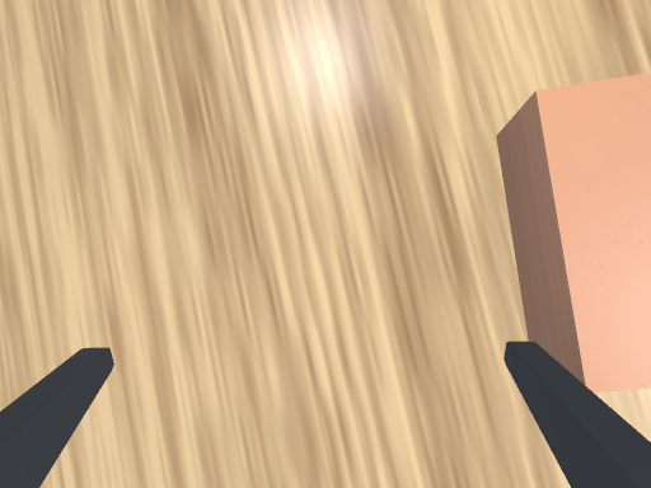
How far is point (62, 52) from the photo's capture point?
16.0 cm

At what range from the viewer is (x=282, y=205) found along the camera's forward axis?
144 mm

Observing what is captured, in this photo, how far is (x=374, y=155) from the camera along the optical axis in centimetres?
14.1

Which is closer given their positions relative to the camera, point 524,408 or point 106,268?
point 524,408

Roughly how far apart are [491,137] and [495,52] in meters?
0.030

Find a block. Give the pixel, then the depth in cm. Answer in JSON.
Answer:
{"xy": [585, 226], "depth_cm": 9.9}

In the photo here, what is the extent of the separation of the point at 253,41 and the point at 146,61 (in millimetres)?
43

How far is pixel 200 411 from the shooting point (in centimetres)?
14.1

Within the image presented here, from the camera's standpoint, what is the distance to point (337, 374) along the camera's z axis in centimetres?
13.7

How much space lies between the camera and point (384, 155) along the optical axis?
141mm

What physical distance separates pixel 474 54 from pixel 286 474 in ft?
0.520

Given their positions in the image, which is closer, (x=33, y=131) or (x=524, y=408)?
(x=524, y=408)

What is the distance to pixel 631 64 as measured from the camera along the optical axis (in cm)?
13.3

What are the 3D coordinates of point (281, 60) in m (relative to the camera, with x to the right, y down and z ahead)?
(-0.016, -0.068, 0.148)

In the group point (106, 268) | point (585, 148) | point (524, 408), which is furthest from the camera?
point (106, 268)

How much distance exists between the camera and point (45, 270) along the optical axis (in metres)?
0.153

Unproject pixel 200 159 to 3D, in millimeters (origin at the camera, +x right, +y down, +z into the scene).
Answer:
(-47, -31, 149)

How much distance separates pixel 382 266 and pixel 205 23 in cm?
11.4
